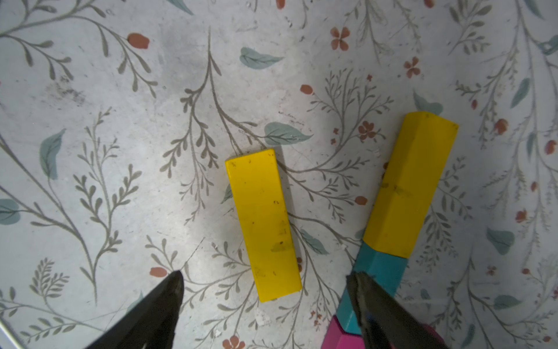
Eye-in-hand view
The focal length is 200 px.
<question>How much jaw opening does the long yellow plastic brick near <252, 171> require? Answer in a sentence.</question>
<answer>From the image, the width of the long yellow plastic brick near <252, 171> is estimated at 0.029 meters.</answer>
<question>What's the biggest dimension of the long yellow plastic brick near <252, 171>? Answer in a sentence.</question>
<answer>Measured along its longest side, the long yellow plastic brick near <252, 171> is about 0.088 meters.</answer>
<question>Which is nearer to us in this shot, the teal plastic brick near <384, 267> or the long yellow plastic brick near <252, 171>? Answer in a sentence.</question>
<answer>For the teal plastic brick near <384, 267> versus the long yellow plastic brick near <252, 171>, closer to the camera is the long yellow plastic brick.</answer>
